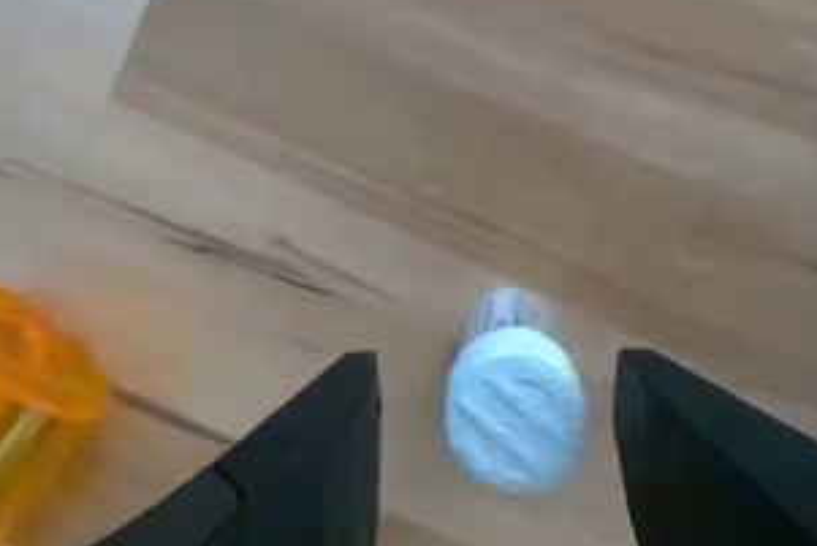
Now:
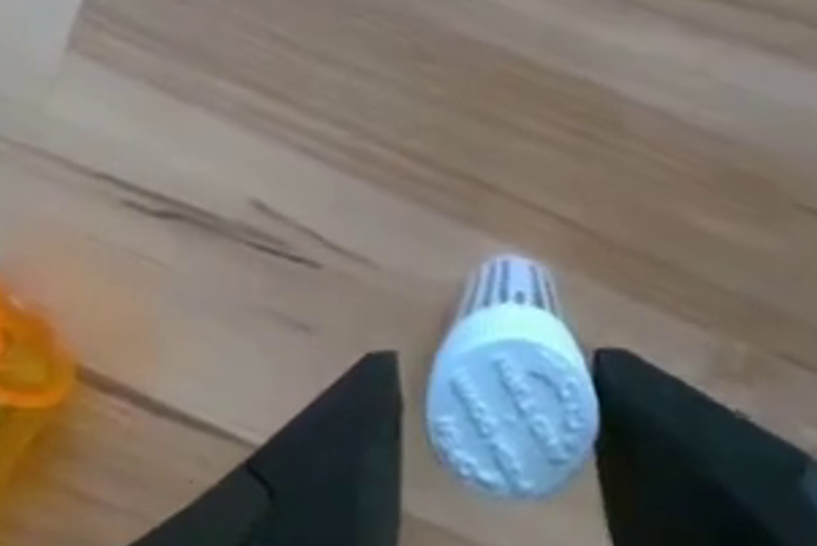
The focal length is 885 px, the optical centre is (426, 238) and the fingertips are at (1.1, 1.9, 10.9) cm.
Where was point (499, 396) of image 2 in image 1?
[502, 411]
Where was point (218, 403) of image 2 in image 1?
[237, 419]
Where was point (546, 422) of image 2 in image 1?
[542, 433]
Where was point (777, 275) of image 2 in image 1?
[752, 310]
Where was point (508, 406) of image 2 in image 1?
[509, 419]
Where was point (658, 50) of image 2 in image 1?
[646, 109]
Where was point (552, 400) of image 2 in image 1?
[549, 414]
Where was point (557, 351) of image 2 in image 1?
[556, 368]
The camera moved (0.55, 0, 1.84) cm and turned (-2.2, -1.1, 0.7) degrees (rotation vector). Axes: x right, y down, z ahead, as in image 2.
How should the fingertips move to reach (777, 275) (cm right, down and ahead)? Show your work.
Match in image 1: (752, 310)
Lens distortion: small
Corrected for the turn = (752, 310) rotated by (2.2, 1.1, -0.7) degrees = (771, 272)
Disparity in x = 771 - 777 = -6 px, too small to triangulate
Estimated depth ≈ 16.1 cm
Right of the camera = (x - centre x) · depth / focal length = (777 - 426) · 16.1 / 885 = 6.4 cm
Down from the camera = (y - centre y) · depth / focal length = (275 - 238) · 16.1 / 885 = 0.7 cm
Offset = (right, down, depth) - fingertips = (6.4, 0.7, 16.1) - (1.1, 1.9, 10.9) = (5.3, -1.2, 5.2) cm
If I closed now, would that point be between the fingertips? no
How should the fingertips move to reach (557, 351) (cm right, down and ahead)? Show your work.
Match in image 1: (556, 368)
Lens distortion: small
Corrected for the turn = (556, 368) rotated by (2.2, 1.1, -0.7) degrees = (574, 332)
Disparity in y = 332 - 351 = -19 px
Pixels from centre = 332 - 238 = 94 px
Depth = (focal length · move down - pixels from centre · move ahead) / disparity = (885 · 0 - 94 · 1.84) / (-19) = (0 - 172.96) / (-19) = -172.96 / (-19) = 9.1 cm
Right of the camera = (x - centre x) · depth / focal length = (557 - 426) · 9.1 / 885 = 1.3 cm
Down from the camera = (y - centre y) · depth / focal length = (351 - 238) · 9.1 / 885 = 1.2 cm
Offset = (right, down, depth) - fingertips = (1.3, 1.2, 9.1) - (1.1, 1.9, 10.9) = (0.2, -0.7, -1.8) cm
If I closed now, would that point be between the fingertips? maybe
